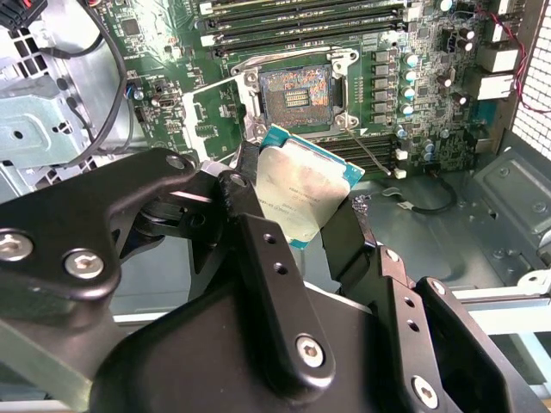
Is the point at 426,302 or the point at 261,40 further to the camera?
the point at 261,40

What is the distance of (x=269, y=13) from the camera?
251 mm

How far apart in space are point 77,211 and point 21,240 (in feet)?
0.043

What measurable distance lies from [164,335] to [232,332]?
0.53 inches

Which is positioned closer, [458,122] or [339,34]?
[339,34]

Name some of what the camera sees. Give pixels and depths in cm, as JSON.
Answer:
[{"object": "chip", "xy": [302, 188], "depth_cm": 14.5}, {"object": "socket", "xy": [297, 94], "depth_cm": 28.6}]

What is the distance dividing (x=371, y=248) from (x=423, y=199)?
0.683 ft

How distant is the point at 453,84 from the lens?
11.03 inches

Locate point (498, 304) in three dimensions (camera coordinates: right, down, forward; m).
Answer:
(0.141, 0.063, 0.212)

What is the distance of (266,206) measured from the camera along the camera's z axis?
0.152 metres

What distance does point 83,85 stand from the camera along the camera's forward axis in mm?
299

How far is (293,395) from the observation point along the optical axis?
0.192 feet

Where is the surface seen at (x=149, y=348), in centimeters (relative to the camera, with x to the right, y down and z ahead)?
(-2.1, 2.4, 5.7)

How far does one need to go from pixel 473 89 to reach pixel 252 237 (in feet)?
0.861

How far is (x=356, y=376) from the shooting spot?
0.232ft

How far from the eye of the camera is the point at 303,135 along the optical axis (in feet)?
1.013

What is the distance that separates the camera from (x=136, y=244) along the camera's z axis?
0.344 ft

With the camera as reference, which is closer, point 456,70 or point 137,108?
point 456,70
